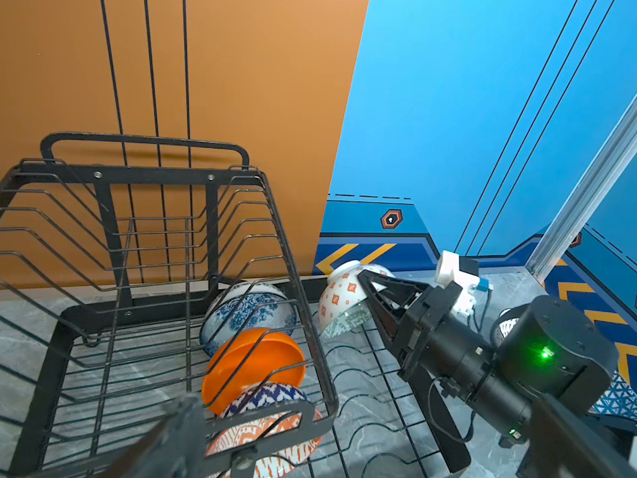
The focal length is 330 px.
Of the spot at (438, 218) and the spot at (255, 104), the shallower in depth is the spot at (255, 104).
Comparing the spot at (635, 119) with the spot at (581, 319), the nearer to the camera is the spot at (581, 319).
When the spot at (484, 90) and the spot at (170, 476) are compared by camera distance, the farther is the spot at (484, 90).
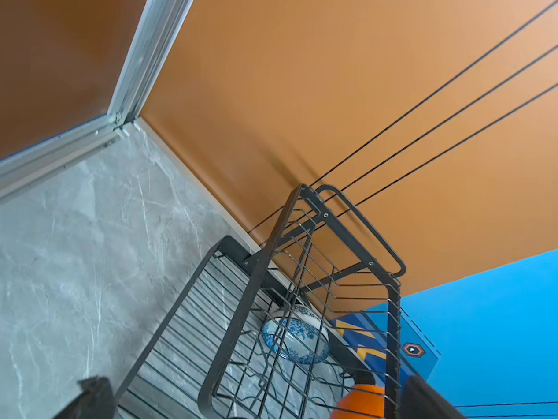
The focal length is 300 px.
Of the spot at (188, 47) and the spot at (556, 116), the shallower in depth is the spot at (556, 116).
